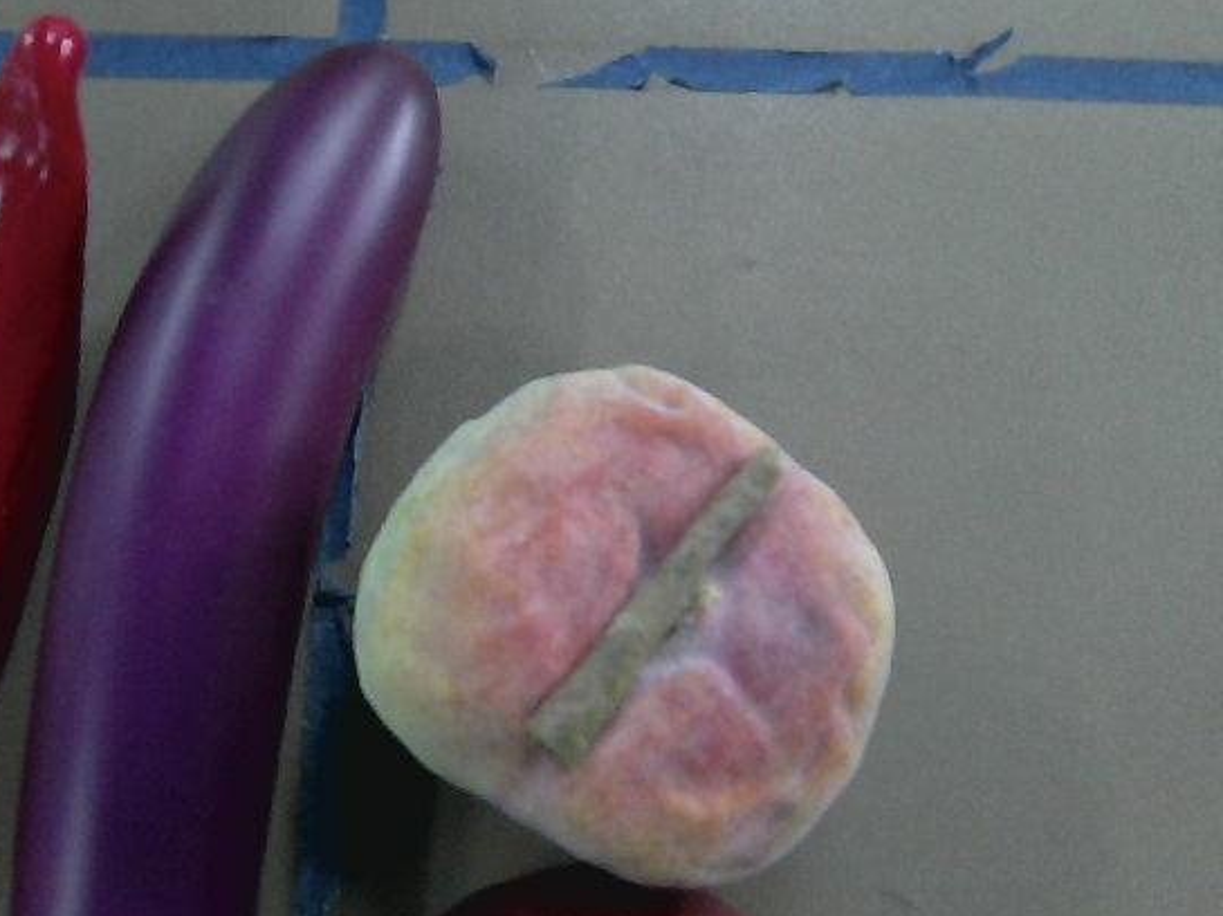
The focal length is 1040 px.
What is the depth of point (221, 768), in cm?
16.6
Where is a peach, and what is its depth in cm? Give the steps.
Pixel: (647, 667)
Opposite edges: (407, 486), (861, 754)
Size in the image = √((861 - 407)² + (754 - 486)²) = 527 px
Real size ≈ 7.3 cm
Distance = focal length · real size / size in the image = 1040 · 7.3 / 527 = 14.4 cm
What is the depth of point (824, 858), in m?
0.20
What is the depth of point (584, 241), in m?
0.21
